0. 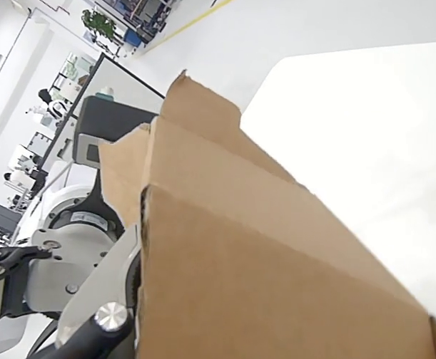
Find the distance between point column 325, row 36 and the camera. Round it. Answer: Around 178 cm.
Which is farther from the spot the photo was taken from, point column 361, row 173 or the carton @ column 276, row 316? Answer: Farther: point column 361, row 173
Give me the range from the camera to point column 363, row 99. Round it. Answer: About 43 cm from the camera.
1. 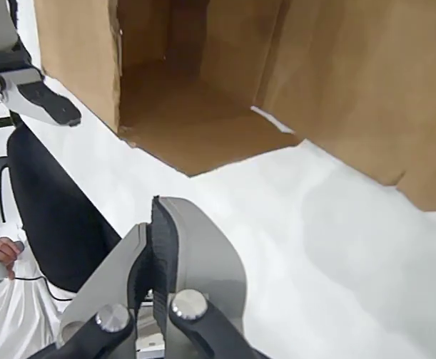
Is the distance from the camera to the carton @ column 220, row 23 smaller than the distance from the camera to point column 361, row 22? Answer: no
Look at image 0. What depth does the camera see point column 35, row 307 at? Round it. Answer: I'd estimate 19 cm.
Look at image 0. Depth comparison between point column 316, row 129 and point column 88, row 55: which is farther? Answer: Point column 88, row 55 sits farther back.
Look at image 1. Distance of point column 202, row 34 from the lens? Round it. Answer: About 20 cm.
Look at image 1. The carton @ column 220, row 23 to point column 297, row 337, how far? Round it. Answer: Estimated: 18 cm.
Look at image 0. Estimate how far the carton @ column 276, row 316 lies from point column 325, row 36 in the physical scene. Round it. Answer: Around 192 cm, point to point.
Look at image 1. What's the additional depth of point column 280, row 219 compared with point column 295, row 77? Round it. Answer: The gap is 3 cm.
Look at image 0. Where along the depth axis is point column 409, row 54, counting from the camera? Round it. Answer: It's 41 cm away.
